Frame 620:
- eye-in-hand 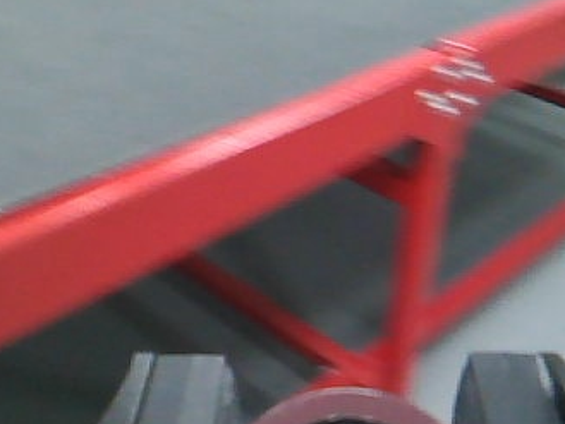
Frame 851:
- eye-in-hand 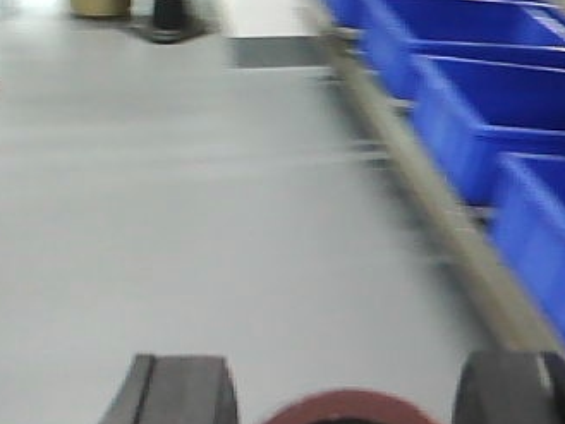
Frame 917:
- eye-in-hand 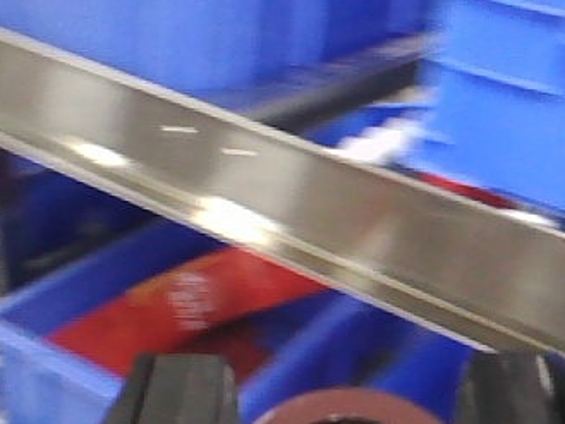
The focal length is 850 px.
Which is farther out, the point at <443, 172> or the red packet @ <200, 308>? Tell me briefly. Farther: the red packet @ <200, 308>
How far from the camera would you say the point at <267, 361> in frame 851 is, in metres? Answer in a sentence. The point at <267, 361> in frame 851 sits about 1.682 m away.
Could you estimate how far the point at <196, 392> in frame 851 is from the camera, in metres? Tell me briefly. Roughly 0.115 m.
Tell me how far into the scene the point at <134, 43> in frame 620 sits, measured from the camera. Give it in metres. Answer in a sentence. It's roughly 0.899 m from the lens.
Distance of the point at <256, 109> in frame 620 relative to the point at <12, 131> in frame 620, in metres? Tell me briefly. 0.216 m
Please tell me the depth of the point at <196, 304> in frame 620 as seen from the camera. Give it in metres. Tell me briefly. Approximately 2.211 m.
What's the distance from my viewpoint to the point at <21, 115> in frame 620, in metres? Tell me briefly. Looks like 0.779 m.
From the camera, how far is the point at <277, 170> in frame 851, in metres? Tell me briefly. 2.311 m, roughly.
